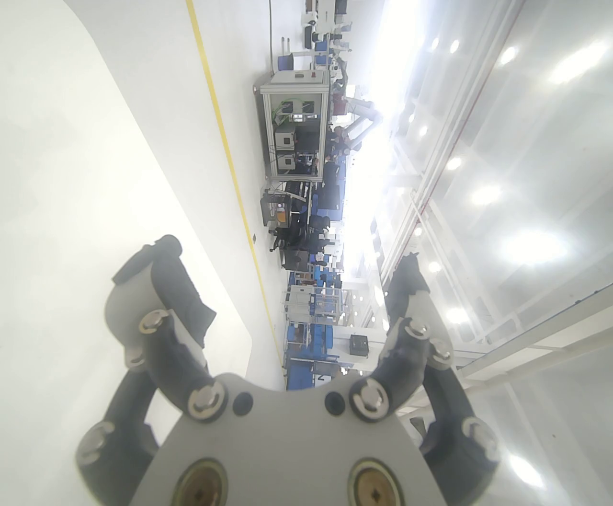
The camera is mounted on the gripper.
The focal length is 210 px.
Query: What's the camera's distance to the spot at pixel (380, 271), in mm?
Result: about 6989 mm
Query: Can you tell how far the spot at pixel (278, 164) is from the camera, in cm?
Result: about 351.9 cm
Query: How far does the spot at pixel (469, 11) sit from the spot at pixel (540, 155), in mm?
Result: about 3515 mm
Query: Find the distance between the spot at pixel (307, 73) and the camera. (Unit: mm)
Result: about 2930 mm
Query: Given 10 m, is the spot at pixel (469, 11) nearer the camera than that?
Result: yep
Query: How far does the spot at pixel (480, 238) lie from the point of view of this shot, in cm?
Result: about 443.7 cm
